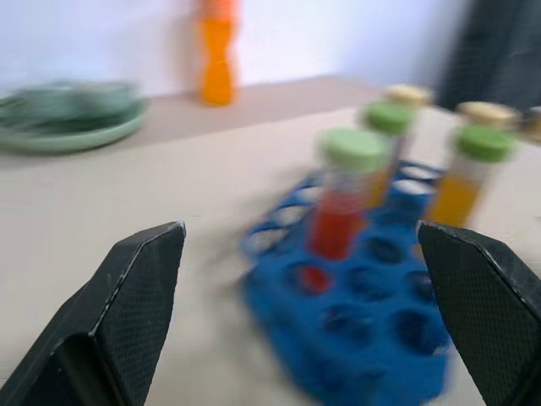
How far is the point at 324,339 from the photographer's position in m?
0.158

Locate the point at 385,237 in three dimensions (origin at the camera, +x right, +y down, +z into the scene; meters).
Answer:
(0.079, 0.023, 0.228)

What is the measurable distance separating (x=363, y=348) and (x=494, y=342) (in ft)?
0.321

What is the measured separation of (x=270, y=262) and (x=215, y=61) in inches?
17.04

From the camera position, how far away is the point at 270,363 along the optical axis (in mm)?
189

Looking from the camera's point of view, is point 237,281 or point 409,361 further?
point 237,281

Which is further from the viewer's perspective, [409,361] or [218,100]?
[218,100]

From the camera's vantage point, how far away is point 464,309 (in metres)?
0.078

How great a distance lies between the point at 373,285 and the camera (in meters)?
0.198

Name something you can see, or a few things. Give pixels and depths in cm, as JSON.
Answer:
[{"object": "green cap", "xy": [352, 150], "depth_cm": 16.4}]

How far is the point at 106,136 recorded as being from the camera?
39.0cm

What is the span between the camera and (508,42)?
91.7 cm

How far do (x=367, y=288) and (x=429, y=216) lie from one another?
8.4 cm

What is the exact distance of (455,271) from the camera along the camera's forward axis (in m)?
0.082

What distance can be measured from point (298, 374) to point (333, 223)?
85mm

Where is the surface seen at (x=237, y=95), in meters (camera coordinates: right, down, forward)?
(-0.060, -0.206, 0.631)

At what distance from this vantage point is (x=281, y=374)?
0.606 feet

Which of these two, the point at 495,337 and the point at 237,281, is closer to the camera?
the point at 495,337
